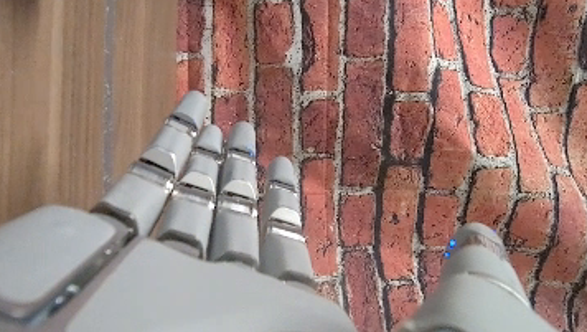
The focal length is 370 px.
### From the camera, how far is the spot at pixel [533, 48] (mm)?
The depth is 638 millimeters.

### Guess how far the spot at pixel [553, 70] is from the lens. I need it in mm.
Depth: 639 millimeters.

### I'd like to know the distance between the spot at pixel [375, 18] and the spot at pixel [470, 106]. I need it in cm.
Somewhere around 19.5 centimeters.

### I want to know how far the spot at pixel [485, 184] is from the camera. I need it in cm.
I'd estimate 59.5 centimeters.

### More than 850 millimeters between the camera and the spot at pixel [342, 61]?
No.

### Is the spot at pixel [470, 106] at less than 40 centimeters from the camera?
No.

